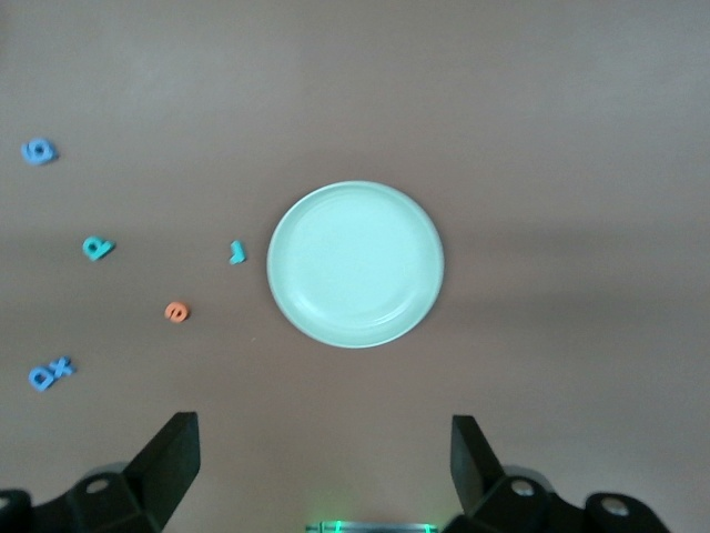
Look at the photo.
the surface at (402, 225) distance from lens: 495 mm
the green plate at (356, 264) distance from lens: 512 mm
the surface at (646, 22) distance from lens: 432 mm
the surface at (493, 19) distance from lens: 437 mm
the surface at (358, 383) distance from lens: 564 mm
